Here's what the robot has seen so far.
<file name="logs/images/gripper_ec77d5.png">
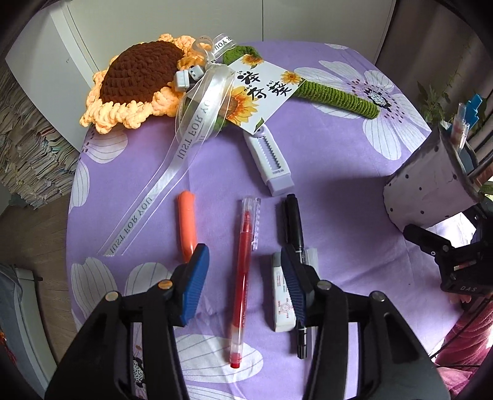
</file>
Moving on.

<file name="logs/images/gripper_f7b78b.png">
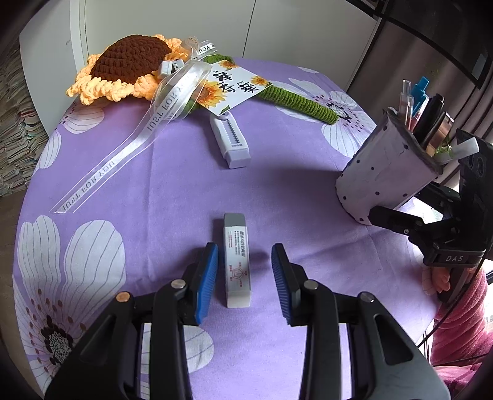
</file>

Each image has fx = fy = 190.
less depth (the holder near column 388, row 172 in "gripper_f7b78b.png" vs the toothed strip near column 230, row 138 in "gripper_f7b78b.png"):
holder
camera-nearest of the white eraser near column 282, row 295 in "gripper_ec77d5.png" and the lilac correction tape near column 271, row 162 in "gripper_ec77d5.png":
white eraser
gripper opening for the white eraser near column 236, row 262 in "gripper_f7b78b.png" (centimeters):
1.6
